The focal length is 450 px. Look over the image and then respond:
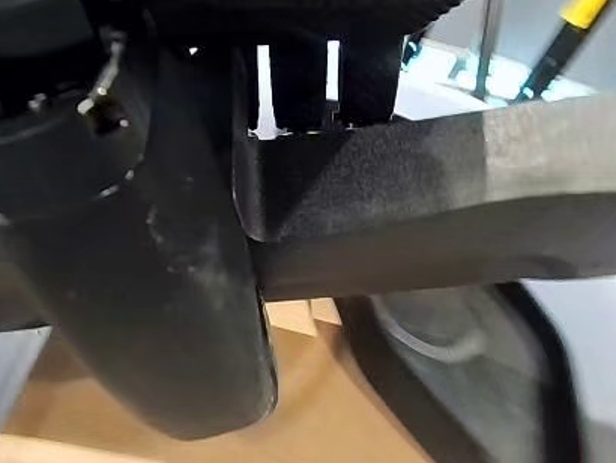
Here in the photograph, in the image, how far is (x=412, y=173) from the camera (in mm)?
90

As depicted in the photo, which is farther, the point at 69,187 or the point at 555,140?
the point at 555,140

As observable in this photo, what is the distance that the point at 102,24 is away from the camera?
57mm

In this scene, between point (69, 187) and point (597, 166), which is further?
point (597, 166)

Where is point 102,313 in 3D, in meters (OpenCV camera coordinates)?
(-0.033, 0.013, 0.072)

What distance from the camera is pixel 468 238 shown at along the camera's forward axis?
0.10m

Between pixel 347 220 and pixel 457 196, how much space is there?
20mm

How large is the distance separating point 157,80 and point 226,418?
0.261ft

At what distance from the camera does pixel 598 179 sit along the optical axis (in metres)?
0.09

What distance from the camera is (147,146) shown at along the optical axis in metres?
0.06

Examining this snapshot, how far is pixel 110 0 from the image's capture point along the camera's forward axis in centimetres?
5.7

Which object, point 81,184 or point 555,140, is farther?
point 555,140

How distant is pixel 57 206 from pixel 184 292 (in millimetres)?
25

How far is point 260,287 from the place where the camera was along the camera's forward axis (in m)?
0.10

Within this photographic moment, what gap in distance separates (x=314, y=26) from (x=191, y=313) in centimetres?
5.2

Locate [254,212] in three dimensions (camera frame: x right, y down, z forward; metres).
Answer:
(-0.010, -0.004, 0.086)

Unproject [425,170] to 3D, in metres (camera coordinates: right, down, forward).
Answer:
(0.022, -0.012, 0.090)

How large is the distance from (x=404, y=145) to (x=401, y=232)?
0.02 m

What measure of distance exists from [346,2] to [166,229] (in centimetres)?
4.2

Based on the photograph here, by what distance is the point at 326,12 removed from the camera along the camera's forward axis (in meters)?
0.07

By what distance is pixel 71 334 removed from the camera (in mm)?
76
